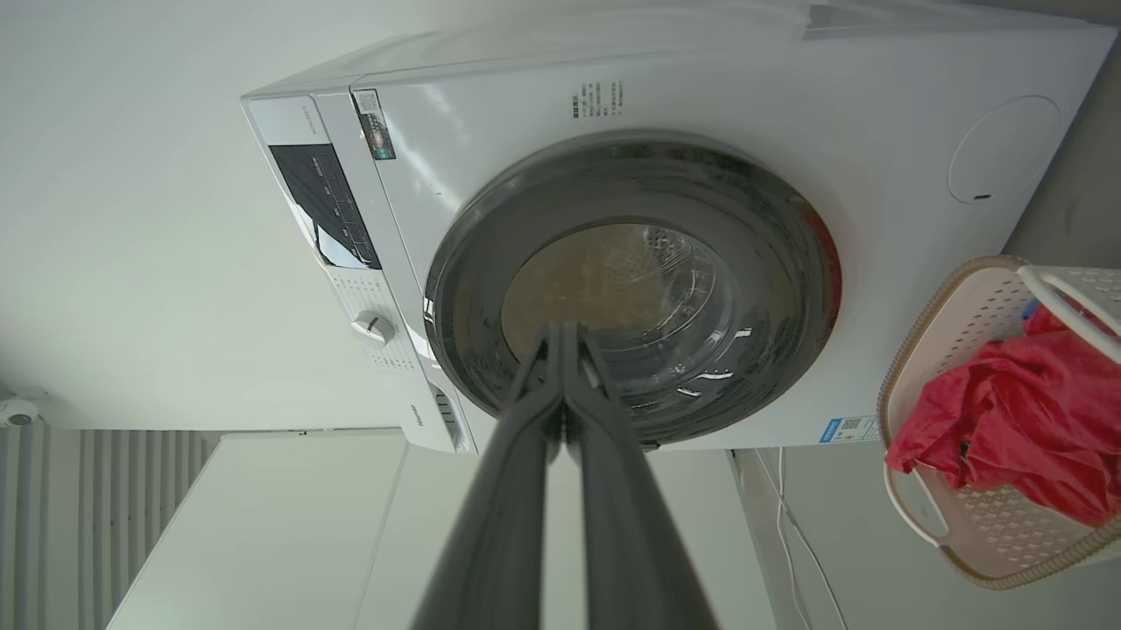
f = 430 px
Input: Would swinging the camera left bring the knob closer to the middle of the image?
[A] yes
[B] no
Output: A
Input: Say the knob is blown leftward. Does it drift toward the edge or the middle of the image?
[A] the edge
[B] the middle
Output: A
